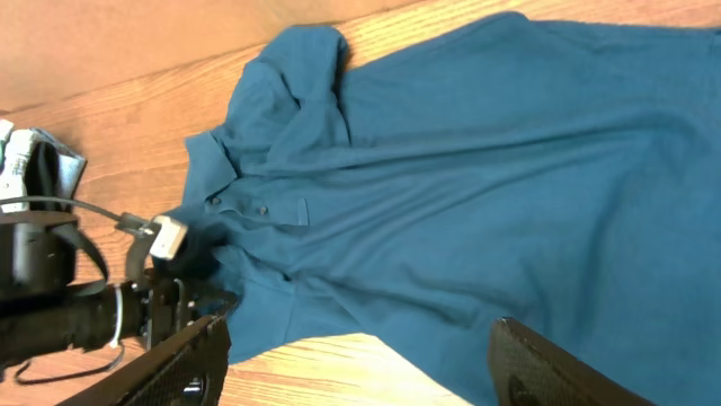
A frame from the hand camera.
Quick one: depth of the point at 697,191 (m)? Looks like 0.315 m.
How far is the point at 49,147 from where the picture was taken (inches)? 23.3 in or so.
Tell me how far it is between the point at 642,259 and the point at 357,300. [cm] 27.4 cm
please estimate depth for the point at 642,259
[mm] Looks like 323 mm.
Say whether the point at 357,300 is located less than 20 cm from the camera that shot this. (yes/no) no
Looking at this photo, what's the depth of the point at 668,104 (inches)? About 13.0 in.
